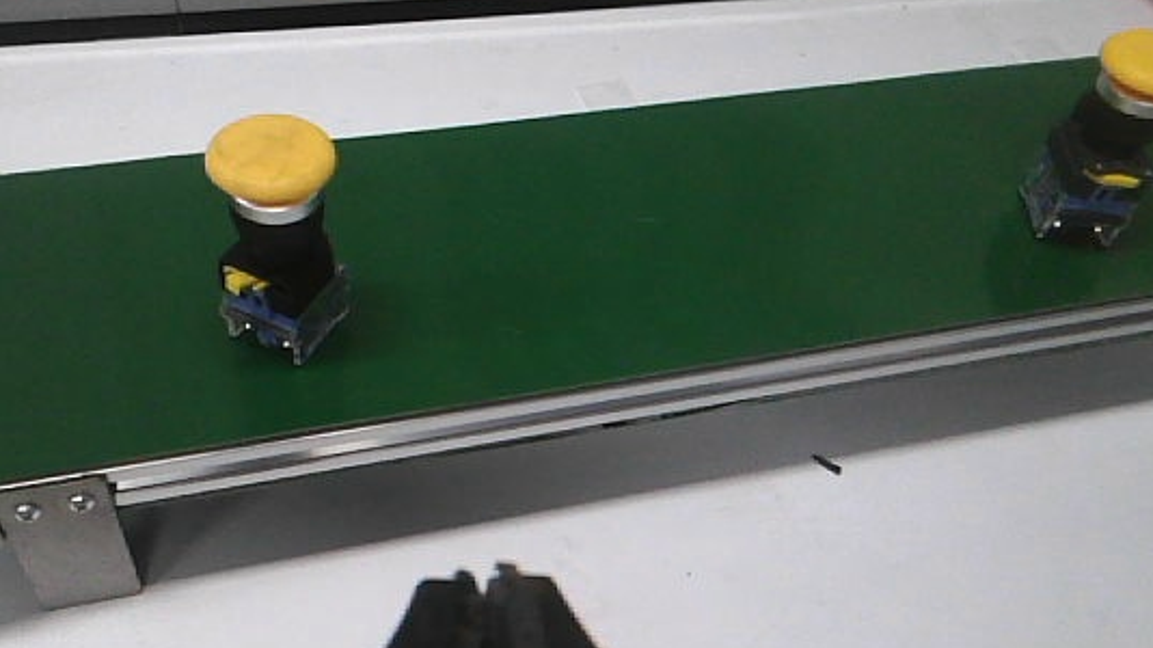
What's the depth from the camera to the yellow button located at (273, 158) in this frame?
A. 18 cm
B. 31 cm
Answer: B
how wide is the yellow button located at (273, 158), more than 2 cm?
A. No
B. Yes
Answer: B
